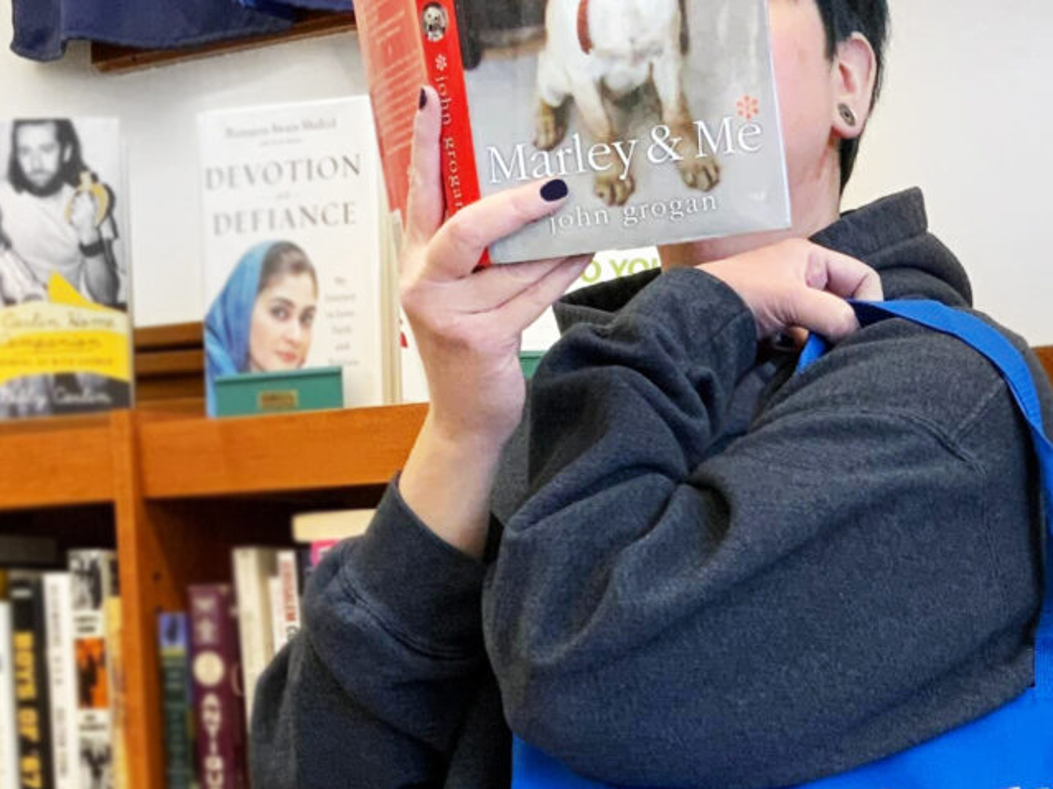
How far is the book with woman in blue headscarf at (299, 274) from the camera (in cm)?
158.9
